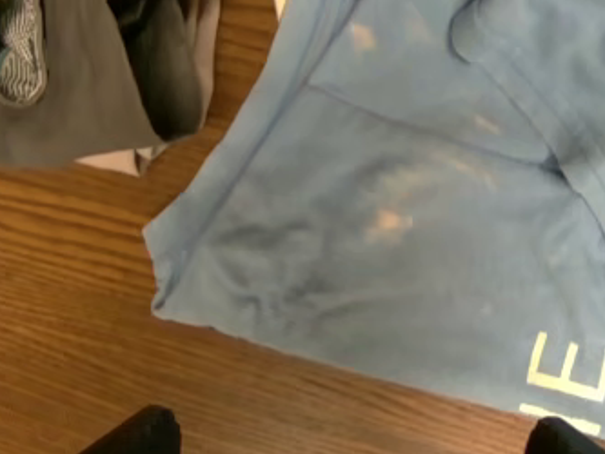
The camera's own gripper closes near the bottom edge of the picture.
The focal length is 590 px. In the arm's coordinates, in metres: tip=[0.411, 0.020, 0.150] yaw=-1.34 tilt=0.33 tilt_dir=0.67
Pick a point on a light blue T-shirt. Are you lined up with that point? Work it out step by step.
Light blue T-shirt: at (555, 202)
Spot straight below the gripper: (407, 253)
Offset right in the picture ~ 0.059 m
Offset up in the picture ~ 0.023 m
Picture right, in the arm's axes = (cos(yaw), sin(yaw)) = (cos(-1.34), sin(-1.34)) = (0.229, -0.973)
Picture up, in the arm's axes = (-sin(yaw), cos(yaw)) = (0.973, 0.229)
Move = offset right * picture right + offset up * picture up = 0.059 * (0.229, -0.973) + 0.023 * (0.973, 0.229) = (0.036, -0.052) m
Target = tip + move = (0.411, 0.020) + (0.036, -0.052) = (0.447, -0.032) m
Distance to move = sqrt(0.036**2 + (-0.052)**2) = 0.063 m
Lined up (within 0.02 m)? 0.063 >= 0.02, so no
